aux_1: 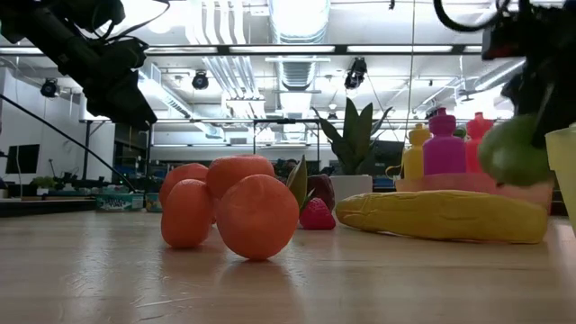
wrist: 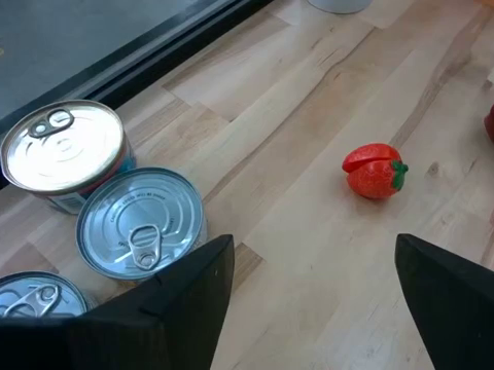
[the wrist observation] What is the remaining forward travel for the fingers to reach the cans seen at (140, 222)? 11.2 cm.
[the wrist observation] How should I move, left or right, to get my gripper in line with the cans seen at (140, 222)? It's left for the cans seen at (140, 222).
